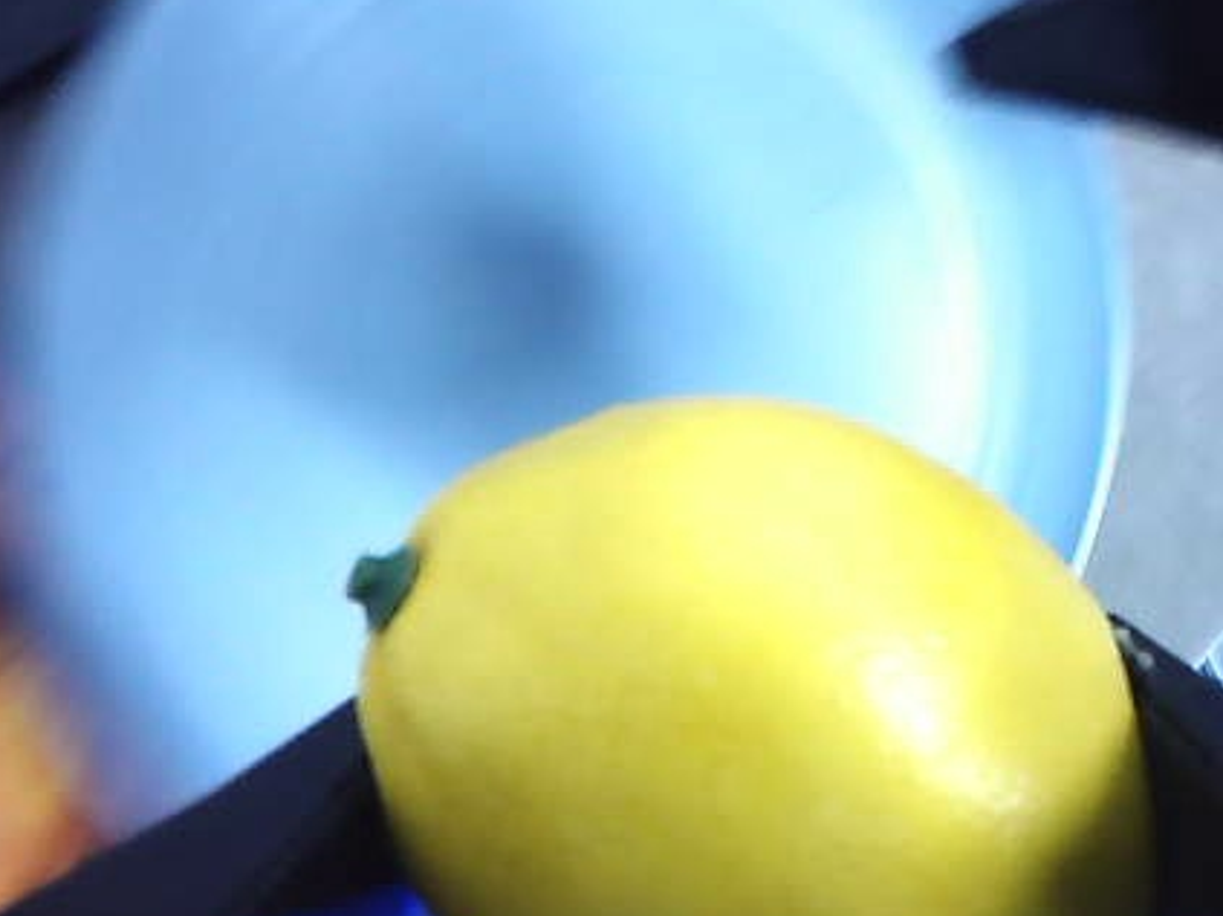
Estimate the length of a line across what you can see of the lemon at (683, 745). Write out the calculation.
True span ≈ 5.9 cm
Endpoints: (368, 745), (1140, 745)
Span in the image = 1140 − 368 = 772 px
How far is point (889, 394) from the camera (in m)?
0.27
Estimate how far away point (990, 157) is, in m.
0.26
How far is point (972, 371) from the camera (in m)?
0.27
